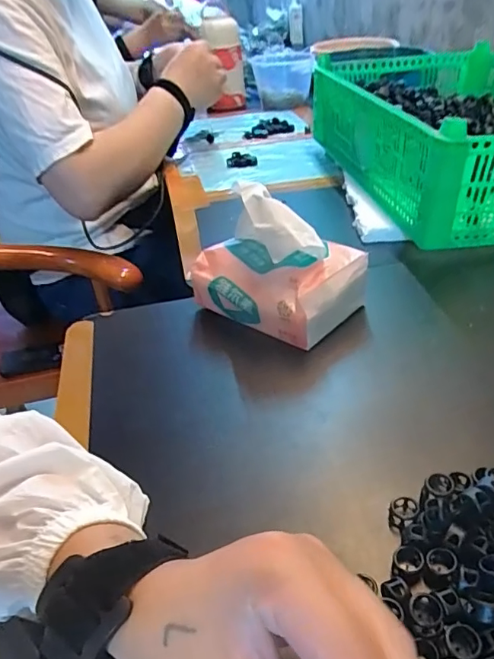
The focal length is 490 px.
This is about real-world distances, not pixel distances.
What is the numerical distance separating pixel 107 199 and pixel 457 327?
0.546 m

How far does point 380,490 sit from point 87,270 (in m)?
0.648

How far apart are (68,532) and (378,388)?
245 mm

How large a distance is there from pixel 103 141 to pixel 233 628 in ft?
2.462

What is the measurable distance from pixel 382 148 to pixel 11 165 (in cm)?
58.0

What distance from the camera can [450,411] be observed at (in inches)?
13.29

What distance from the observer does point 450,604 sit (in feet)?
0.666

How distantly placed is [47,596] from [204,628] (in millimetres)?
72

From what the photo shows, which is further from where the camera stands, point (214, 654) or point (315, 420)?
point (315, 420)

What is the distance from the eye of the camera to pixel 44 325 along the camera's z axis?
1.056 metres

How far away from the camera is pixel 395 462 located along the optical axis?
0.990 ft

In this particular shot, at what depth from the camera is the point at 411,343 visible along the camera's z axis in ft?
1.334

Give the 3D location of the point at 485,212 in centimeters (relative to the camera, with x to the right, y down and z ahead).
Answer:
(24.6, -11.0, 52.1)

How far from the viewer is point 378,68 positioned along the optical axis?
876 millimetres

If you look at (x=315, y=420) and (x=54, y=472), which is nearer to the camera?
(x=54, y=472)

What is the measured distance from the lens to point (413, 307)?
45.9 centimetres

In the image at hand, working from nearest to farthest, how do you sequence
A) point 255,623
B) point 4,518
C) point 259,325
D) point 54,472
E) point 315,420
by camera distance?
point 255,623 < point 4,518 < point 54,472 < point 315,420 < point 259,325

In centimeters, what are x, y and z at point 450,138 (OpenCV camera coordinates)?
(18.8, -16.2, 48.4)

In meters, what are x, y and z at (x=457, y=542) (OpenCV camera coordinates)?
(0.114, 0.114, 0.232)

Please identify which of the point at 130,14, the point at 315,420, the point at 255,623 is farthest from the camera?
the point at 130,14

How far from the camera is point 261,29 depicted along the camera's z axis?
208.9 centimetres

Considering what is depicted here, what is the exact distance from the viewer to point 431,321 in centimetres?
43.9

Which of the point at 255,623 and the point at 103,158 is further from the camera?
the point at 103,158
